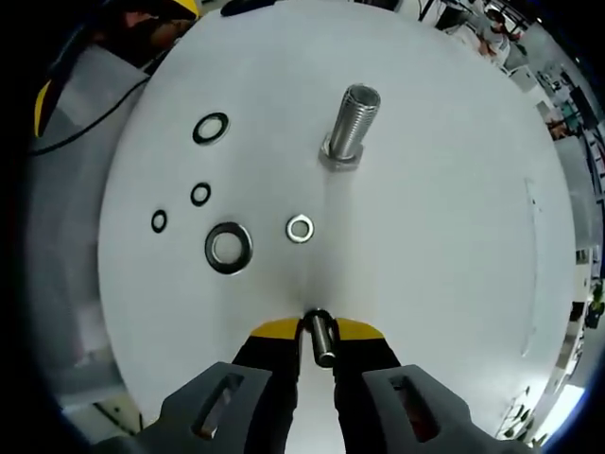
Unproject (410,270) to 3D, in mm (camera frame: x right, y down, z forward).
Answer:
(75, 28, 134)

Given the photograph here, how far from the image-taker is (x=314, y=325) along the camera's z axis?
0.112m

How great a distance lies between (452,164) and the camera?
0.150 metres

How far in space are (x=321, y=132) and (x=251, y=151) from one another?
0.184 ft

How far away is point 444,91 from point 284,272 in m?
0.287

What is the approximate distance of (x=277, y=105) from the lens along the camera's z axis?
0.146 metres

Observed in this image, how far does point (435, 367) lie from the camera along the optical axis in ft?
0.407

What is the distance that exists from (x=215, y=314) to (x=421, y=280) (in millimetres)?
154

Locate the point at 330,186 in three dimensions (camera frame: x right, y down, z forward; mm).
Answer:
(14, -32, 139)

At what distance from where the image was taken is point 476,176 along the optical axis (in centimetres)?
15.1

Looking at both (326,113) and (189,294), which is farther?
(326,113)

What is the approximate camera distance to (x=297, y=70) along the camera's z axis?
0.505 ft

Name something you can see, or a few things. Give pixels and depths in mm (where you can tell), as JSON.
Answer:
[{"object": "small bolt", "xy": [321, 341]}, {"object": "large bolt", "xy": [350, 126], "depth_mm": 97}]

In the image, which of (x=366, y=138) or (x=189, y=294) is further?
(x=366, y=138)

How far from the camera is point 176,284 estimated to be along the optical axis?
12.3cm

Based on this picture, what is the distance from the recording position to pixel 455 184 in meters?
0.147
